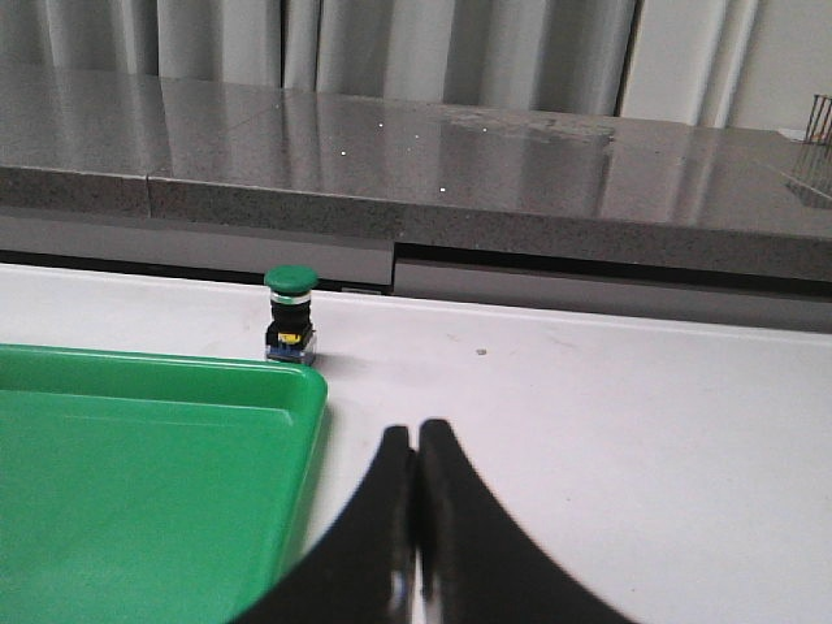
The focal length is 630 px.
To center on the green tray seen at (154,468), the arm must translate left.
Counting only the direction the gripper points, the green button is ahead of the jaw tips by 34.2 centimetres.
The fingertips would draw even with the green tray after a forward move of 22.9 centimetres.
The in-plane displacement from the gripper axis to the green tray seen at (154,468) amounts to 15.8 centimetres to the left and 16.1 centimetres down.
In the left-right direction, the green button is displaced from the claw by 9.3 centimetres to the left.
